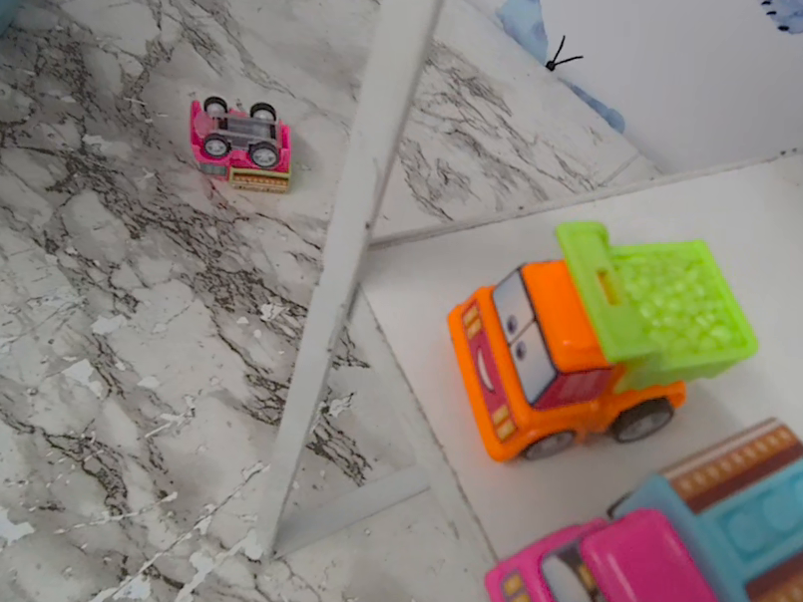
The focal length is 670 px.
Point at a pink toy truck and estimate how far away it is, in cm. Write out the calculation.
Location: (241, 143)
Endpoints: (191, 139), (290, 148)
Size in pixels = √((290 − 191)² + (148 − 139)²) = 99 px
True size ≈ 4.6 cm
Depth = focal length × true size ÷ size in pixels = 670 × 4.6 ÷ 99 = 31.1 cm
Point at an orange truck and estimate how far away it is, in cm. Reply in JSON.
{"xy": [587, 338], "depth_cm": 10.4}
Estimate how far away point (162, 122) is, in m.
0.35
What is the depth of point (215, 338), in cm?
29.6
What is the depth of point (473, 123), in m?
0.44
